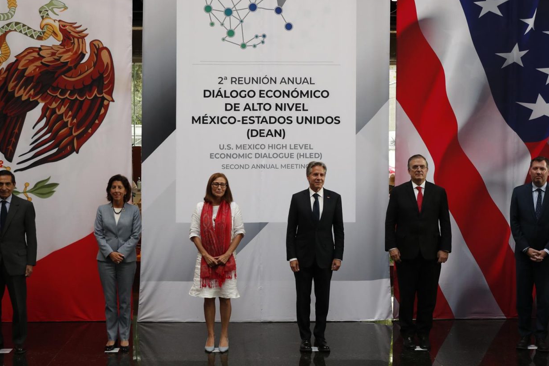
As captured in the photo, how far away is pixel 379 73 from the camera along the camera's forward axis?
6.45 metres

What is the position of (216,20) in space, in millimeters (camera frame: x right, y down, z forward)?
(-557, -1577, 6341)

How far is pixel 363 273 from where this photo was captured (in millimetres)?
6480

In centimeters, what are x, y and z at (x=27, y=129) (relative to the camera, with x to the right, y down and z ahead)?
(-236, -51, 623)

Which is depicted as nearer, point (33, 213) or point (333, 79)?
point (33, 213)

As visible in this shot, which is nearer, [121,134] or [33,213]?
[33,213]

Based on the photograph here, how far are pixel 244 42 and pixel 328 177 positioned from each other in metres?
1.54

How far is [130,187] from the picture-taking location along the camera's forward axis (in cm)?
546

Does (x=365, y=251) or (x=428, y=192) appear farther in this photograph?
(x=365, y=251)

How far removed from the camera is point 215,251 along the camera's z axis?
5.15 m

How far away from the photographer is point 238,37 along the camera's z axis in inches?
250

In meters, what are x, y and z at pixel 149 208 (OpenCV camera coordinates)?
(-1.21, 0.24, 6.32)

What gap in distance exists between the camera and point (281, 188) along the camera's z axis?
6398 millimetres

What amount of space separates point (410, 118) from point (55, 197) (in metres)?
3.55

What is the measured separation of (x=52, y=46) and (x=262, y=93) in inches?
81.3

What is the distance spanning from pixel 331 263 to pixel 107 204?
6.22 ft

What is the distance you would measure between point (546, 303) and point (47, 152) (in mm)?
4662

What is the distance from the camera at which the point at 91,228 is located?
6.31 m

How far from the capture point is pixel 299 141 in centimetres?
640

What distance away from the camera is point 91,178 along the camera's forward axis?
20.7ft

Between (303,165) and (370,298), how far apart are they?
4.82 feet
